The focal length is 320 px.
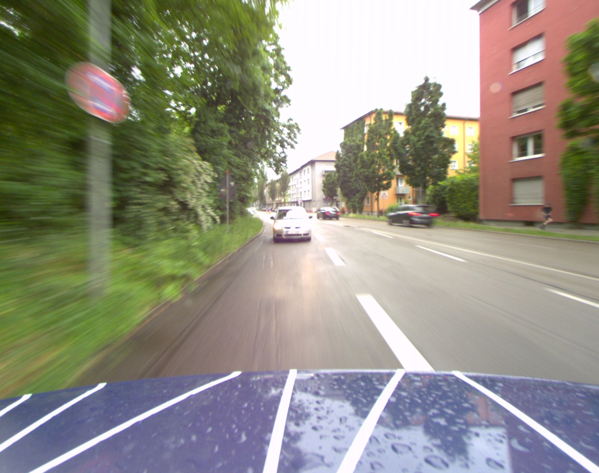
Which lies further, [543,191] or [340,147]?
[340,147]

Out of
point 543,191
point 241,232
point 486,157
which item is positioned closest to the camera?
point 241,232

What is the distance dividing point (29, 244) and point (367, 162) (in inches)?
1309

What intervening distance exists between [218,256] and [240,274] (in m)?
1.11

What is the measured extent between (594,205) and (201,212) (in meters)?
18.8

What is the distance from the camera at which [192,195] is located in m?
10.2

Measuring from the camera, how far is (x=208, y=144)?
46.4 feet

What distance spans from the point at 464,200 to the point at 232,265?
821 inches

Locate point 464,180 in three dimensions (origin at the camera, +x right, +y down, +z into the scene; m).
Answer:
(12.43, -4.27, 24.12)

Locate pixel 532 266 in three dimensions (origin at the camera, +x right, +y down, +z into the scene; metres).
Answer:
(5.70, 0.72, 8.01)

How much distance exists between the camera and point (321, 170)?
257 ft

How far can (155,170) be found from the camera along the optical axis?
840 centimetres

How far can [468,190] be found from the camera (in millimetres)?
23439

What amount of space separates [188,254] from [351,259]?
185 inches

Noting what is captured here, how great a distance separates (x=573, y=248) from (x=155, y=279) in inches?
529

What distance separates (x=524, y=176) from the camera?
62.8 ft

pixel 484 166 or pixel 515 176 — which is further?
pixel 484 166

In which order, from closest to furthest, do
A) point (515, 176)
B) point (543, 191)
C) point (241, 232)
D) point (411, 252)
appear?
1. point (411, 252)
2. point (241, 232)
3. point (543, 191)
4. point (515, 176)

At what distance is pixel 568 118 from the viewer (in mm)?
12331

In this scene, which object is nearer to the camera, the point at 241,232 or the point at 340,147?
the point at 241,232

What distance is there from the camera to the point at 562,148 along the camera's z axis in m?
17.0

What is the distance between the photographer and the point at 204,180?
40.0ft

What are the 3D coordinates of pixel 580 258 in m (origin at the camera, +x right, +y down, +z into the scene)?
(7.98, 0.61, 9.31)
